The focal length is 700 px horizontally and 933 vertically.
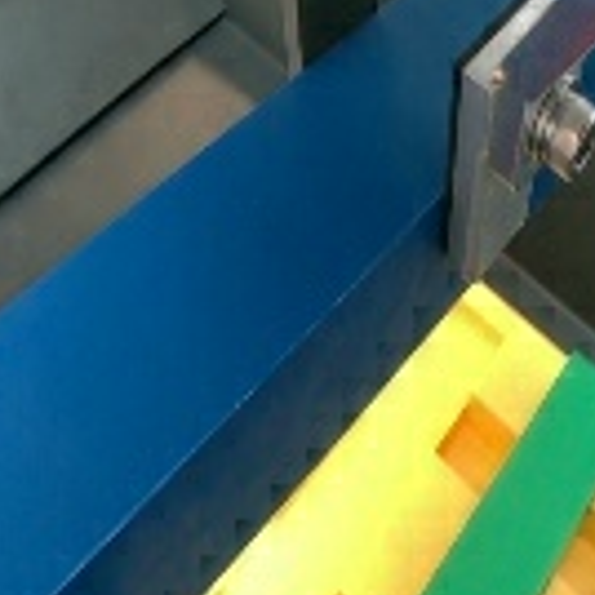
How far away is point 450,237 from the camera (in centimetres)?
13.7

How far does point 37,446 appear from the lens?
11.2 centimetres

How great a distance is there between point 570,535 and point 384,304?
7.81 inches

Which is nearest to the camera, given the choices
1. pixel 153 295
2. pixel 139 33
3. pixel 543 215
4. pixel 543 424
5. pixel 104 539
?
pixel 104 539

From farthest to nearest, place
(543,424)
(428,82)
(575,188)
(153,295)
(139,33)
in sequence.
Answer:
(139,33) > (575,188) > (543,424) > (428,82) > (153,295)

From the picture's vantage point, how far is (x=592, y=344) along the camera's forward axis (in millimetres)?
418

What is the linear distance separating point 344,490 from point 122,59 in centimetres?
32.4

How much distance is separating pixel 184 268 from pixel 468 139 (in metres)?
0.05

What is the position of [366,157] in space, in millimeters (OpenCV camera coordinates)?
(14, -21, 138)

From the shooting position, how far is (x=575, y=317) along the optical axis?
0.43 meters

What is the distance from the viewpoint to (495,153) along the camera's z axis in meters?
0.12

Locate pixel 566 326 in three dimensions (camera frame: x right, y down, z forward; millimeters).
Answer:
(171, 14, 425)

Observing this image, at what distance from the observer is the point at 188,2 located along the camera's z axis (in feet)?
1.83

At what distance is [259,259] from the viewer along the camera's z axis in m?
0.13

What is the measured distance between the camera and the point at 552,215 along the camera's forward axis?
0.41m

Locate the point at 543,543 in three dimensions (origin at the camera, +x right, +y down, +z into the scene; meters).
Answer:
(0.105, 0.079, 0.286)

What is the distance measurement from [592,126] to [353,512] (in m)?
0.24

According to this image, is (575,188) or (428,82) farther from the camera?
(575,188)

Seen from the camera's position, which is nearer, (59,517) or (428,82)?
(59,517)

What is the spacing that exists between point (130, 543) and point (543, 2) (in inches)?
3.81

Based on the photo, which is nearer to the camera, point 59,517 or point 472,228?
point 59,517

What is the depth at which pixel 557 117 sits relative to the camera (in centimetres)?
11.6

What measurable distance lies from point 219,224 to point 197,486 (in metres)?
0.04
